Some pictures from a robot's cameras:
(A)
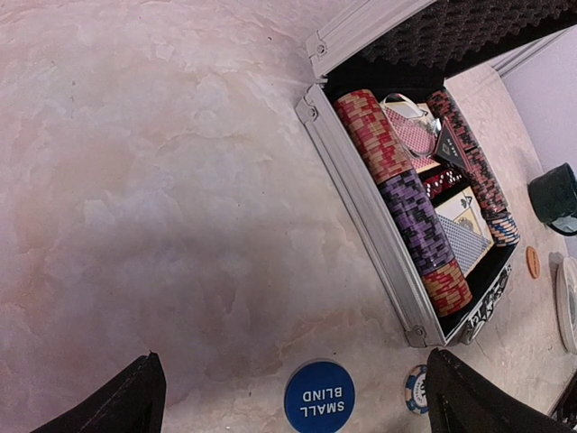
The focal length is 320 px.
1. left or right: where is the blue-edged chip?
Right
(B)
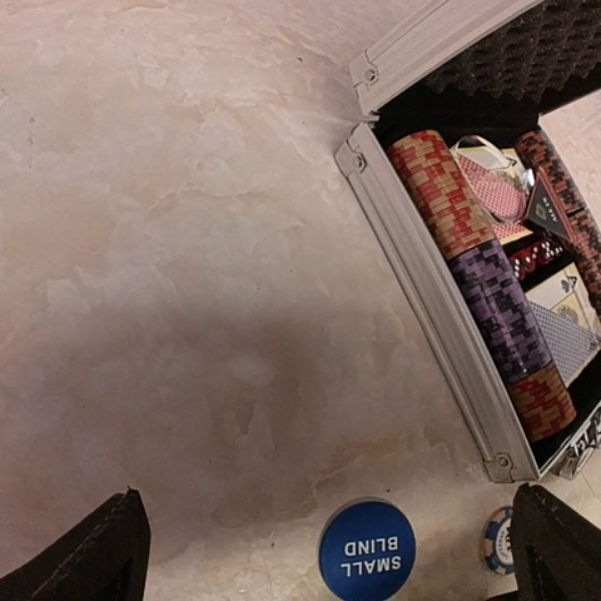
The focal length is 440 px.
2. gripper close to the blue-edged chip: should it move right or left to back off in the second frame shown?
Left
